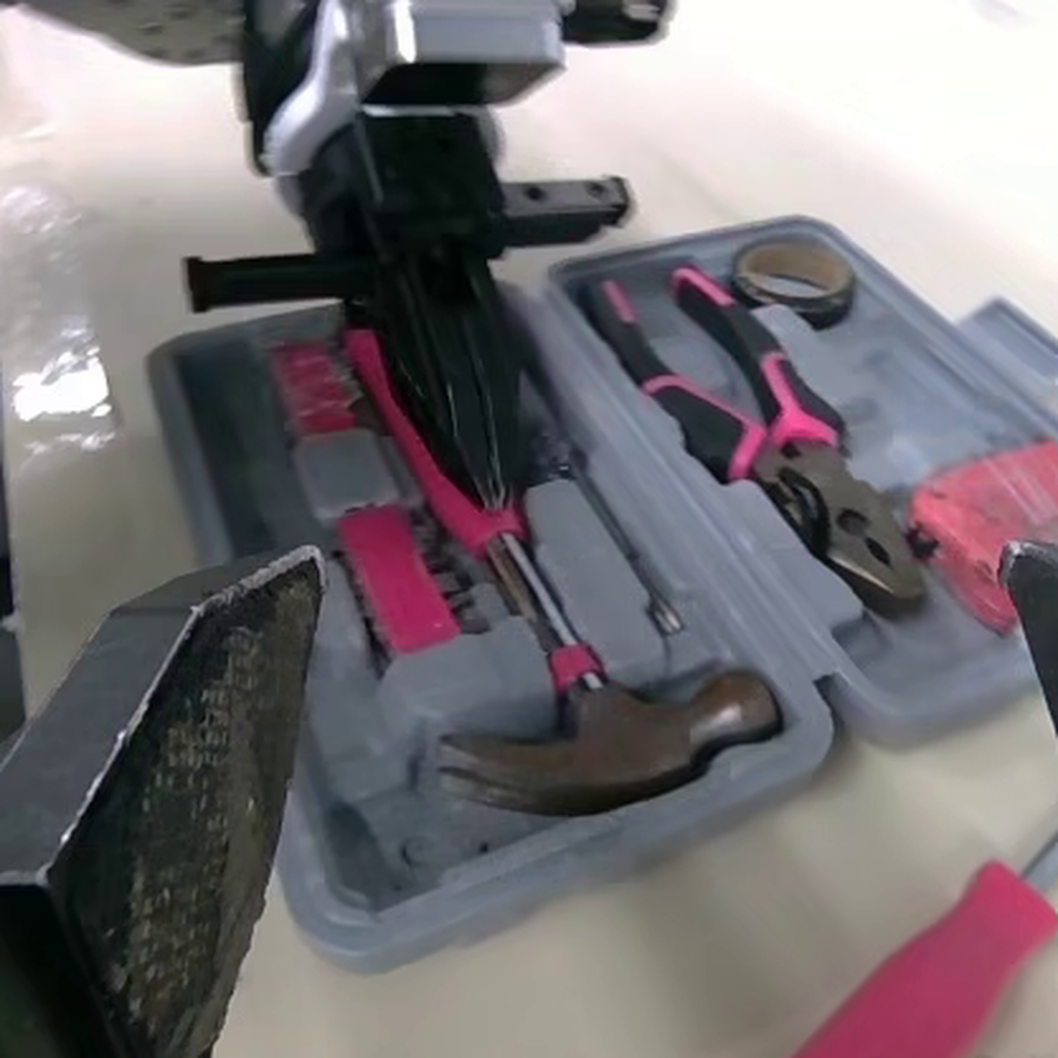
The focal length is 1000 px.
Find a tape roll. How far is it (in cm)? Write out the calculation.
Location: (790, 280)
Edge pixels: (739, 253), (854, 294)
Span in the image = sqrt((854 - 739)**2 + (294 - 253)**2) = 122 px
True span ~ 4.2 cm
Distance = focal length * true span / span in the image = 1000 * 4.2 / 122 = 34.4 cm
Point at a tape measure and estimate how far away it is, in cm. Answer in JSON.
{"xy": [1041, 518], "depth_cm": 26.3}
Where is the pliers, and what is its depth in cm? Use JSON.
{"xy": [780, 417], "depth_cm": 28.7}
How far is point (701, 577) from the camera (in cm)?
24.6
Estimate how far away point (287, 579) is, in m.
0.09
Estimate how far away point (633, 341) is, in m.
0.31
